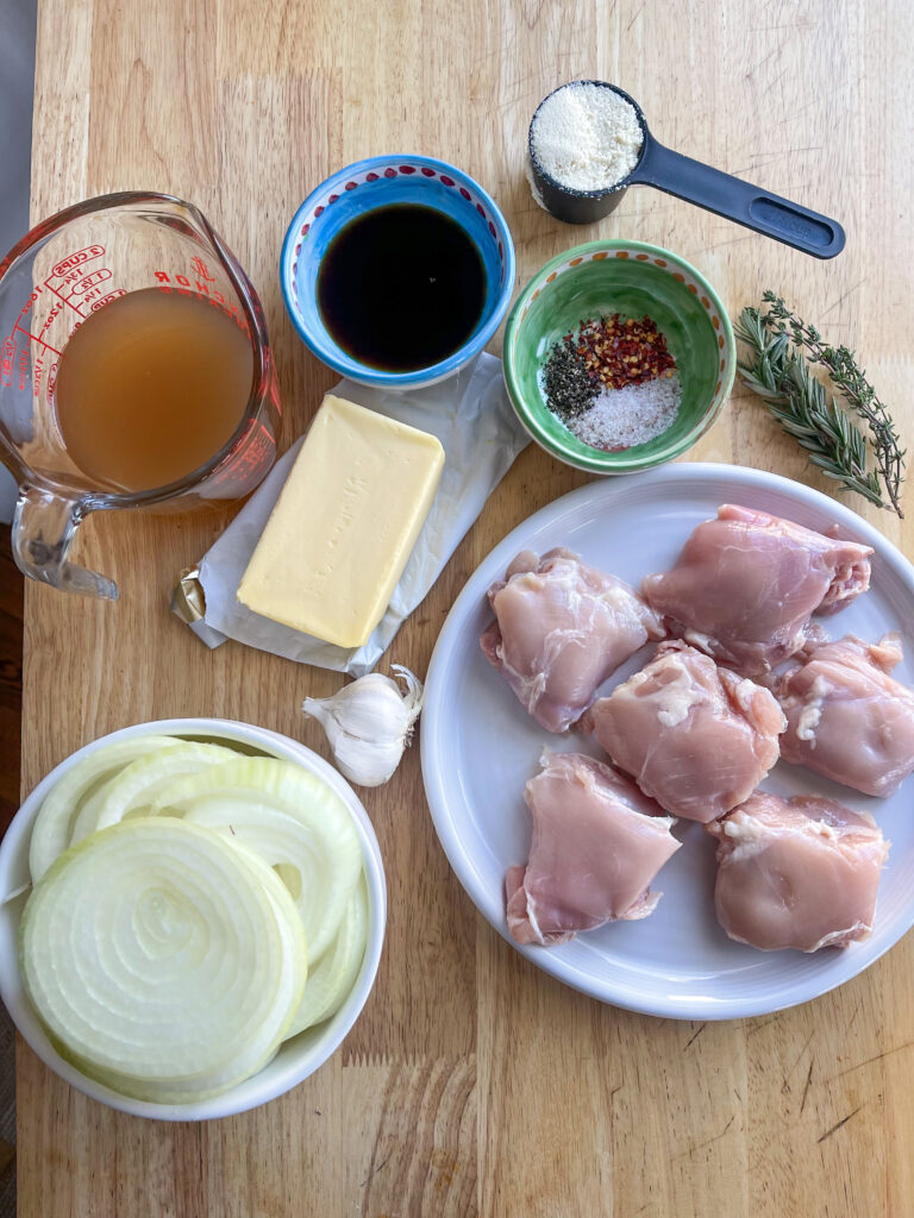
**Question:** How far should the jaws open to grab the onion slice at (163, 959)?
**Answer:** I'd put it at 11 centimeters.

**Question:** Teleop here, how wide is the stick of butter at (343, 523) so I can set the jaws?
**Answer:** I'd say 7 centimeters.

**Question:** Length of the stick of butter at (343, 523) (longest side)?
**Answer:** 11 centimeters, roughly.

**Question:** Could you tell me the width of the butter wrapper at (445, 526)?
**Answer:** Best guess: 9 centimeters.

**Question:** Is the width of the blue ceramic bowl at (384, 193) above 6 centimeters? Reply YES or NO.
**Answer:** YES.

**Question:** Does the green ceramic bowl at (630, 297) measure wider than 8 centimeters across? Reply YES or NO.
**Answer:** YES.

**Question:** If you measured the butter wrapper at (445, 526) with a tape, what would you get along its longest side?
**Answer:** Best guess, 19 centimeters.

